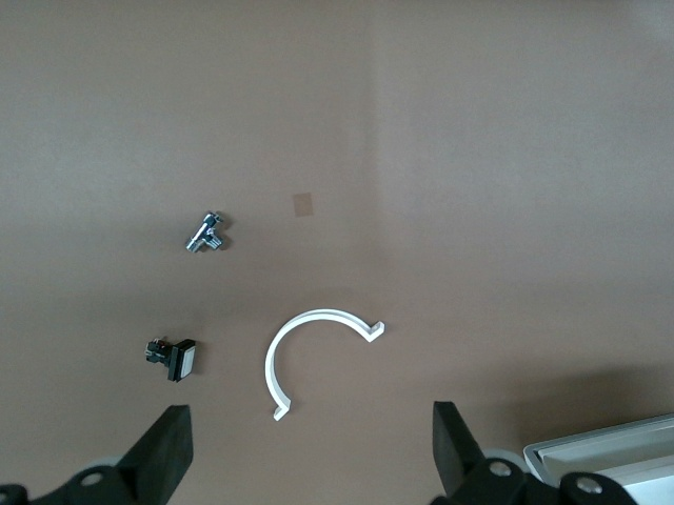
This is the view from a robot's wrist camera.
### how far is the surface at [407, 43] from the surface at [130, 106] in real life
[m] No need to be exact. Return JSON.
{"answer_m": 0.36}

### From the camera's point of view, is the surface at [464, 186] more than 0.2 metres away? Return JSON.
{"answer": true}

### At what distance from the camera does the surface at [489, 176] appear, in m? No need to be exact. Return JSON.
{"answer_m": 0.52}

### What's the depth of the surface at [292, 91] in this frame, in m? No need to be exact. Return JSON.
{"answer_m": 0.51}

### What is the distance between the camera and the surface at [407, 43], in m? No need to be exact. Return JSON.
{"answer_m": 0.50}

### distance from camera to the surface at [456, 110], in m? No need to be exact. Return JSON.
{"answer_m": 0.51}

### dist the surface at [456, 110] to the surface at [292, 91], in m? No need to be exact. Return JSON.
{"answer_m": 0.21}

